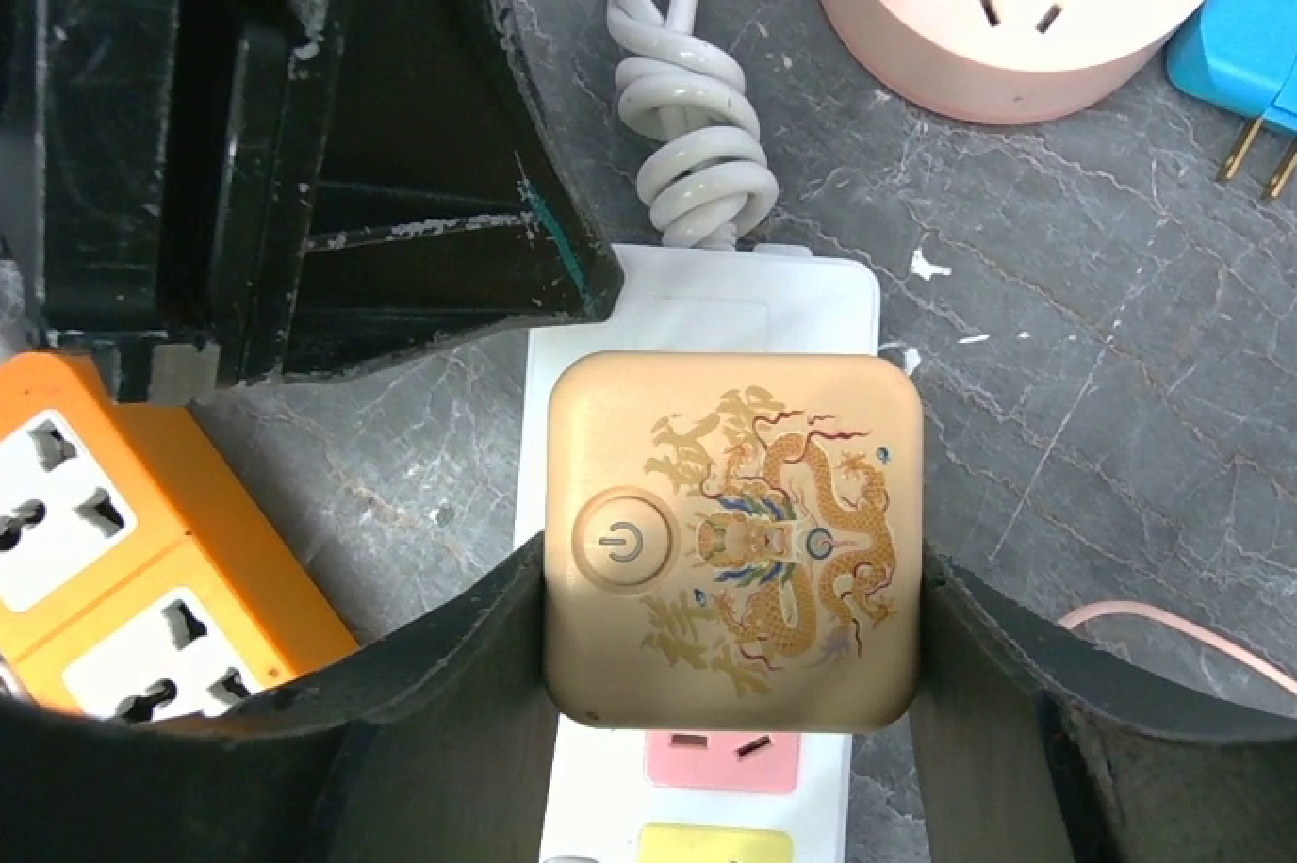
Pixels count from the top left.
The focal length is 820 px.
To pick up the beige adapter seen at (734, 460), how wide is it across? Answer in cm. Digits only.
5.5
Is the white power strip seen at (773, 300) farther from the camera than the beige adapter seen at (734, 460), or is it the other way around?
white power strip
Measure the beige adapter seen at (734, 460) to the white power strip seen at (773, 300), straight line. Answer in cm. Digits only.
7.1
